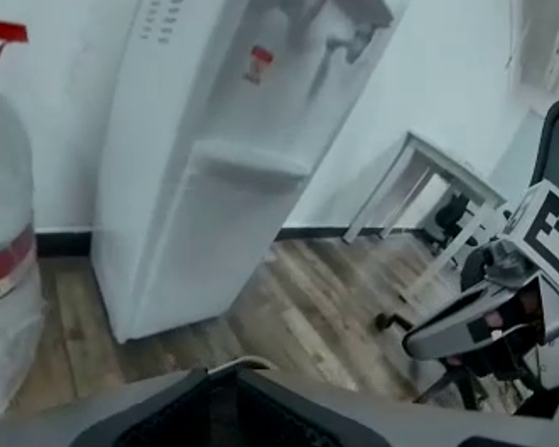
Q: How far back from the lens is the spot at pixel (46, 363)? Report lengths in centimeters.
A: Approximately 29.8 cm
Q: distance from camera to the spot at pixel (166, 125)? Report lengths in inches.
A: Approximately 10.2 in
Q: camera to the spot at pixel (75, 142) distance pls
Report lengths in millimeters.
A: Approximately 381 mm
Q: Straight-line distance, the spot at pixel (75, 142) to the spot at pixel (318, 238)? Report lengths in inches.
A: Approximately 49.8 in
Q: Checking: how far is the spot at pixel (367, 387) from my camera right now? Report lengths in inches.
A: Approximately 28.1 in
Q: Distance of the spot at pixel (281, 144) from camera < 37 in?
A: Yes
